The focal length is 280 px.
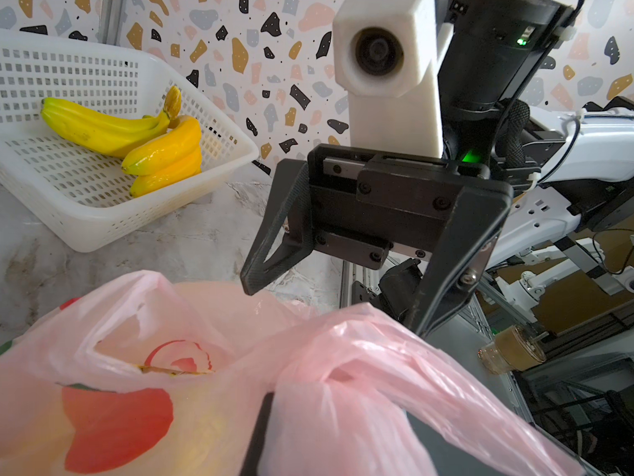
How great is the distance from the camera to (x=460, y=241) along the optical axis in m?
0.13

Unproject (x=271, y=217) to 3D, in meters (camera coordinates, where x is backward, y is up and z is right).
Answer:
(-0.159, 0.011, -0.027)

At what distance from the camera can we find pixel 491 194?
0.451ft

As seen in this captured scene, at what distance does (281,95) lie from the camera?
2.183 feet

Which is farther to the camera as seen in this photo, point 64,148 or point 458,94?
point 64,148

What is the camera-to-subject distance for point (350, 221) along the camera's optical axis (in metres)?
0.19

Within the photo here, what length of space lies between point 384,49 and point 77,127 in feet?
1.38

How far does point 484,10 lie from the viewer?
17.1 cm

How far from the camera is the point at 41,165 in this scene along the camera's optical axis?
0.32 meters

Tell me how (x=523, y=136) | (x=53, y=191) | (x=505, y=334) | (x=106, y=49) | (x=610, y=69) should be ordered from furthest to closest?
1. (x=505, y=334)
2. (x=610, y=69)
3. (x=106, y=49)
4. (x=523, y=136)
5. (x=53, y=191)

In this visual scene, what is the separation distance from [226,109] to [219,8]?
184 millimetres

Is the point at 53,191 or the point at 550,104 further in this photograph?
the point at 550,104

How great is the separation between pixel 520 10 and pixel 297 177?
0.466 ft

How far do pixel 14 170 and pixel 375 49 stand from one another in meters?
0.28

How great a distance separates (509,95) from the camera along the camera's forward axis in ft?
0.68

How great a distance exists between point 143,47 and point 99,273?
1.914 ft

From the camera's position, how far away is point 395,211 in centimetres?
17.4

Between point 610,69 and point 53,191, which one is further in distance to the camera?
point 610,69

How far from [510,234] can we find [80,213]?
51.6 cm

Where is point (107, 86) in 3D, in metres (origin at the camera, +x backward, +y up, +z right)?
(-0.419, 0.228, -0.337)

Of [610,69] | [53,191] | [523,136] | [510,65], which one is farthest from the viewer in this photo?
[610,69]

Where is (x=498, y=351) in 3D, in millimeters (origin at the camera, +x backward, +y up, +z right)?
(-747, -265, 443)

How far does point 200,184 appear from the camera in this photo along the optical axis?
0.34 metres
